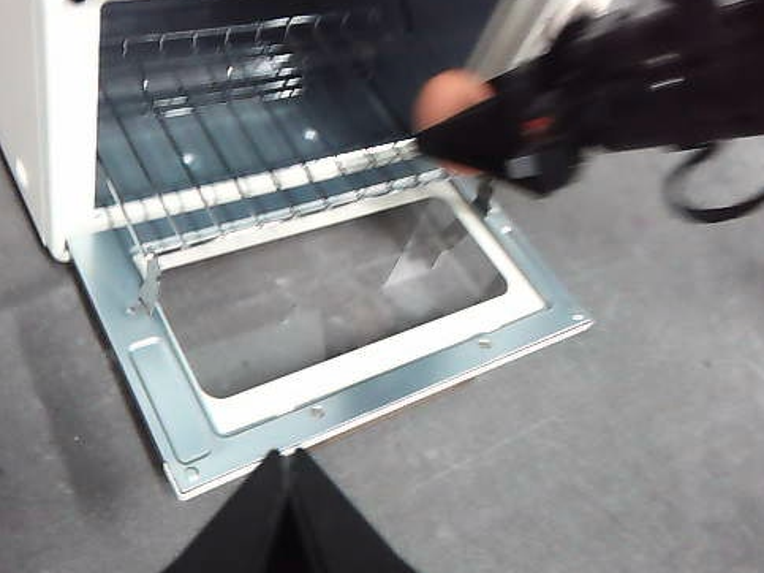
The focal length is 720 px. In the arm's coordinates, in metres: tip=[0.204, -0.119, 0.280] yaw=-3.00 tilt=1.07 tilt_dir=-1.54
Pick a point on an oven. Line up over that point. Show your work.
Oven: at (40, 57)
Going straight down, the gripper lands: below the picture
Offset right in the picture ≈ -0.092 m
Offset up in the picture ≈ 0.215 m
Picture right, in the arm's axes = (cos(yaw), sin(yaw)) = (cos(-3.00), sin(-3.00)) = (-0.990, -0.141)
Picture up, in the arm's axes = (-sin(yaw), cos(yaw)) = (0.141, -0.990)
Move = offset right × picture right + offset up × picture up = -0.092 × (-0.990, -0.141) + 0.215 × (0.141, -0.990) = (0.121, -0.200) m
Target = tip + move = (0.204, -0.119) + (0.121, -0.200) = (0.325, -0.319) m
Length of the move = √(0.121² + (-0.200)²) = 0.234 m
Lined up before the move (within 0.02 m)? 0.234 ≥ 0.02, so no
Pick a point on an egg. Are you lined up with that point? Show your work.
Egg: at (454, 95)
Going straight down, the gripper lands: below the picture
Offset right in the picture ≈ 0.113 m
Offset up in the picture ≈ 0.281 m
Picture right, in the arm's axes = (cos(yaw), sin(yaw)) = (cos(-3.00), sin(-3.00)) = (-0.990, -0.141)
Picture up, in the arm's axes = (-sin(yaw), cos(yaw)) = (0.141, -0.990)
Move = offset right × picture right + offset up × picture up = 0.113 × (-0.990, -0.141) + 0.281 × (0.141, -0.990) = (-0.072, -0.294) m
Target = tip + move = (0.204, -0.119) + (-0.072, -0.294) = (0.132, -0.413) m
Length of the move = √((-0.072)² + (-0.294)²) = 0.303 m
Lined up (within 0.02 m)? 0.303 ≥ 0.02, so no
